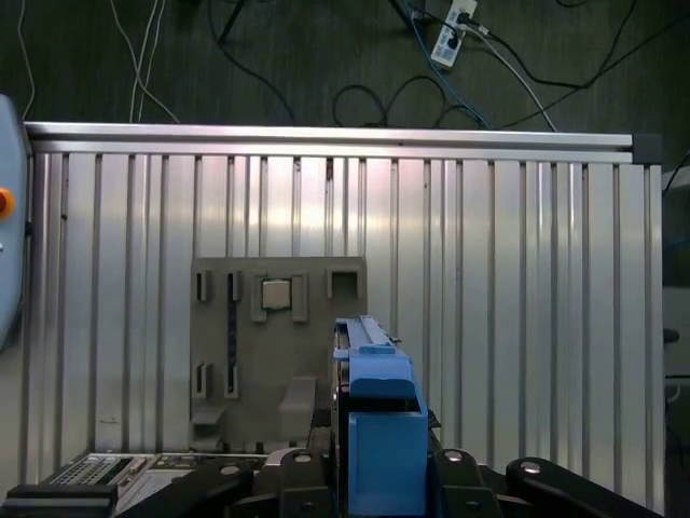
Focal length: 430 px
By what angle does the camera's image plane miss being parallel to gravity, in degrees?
87°
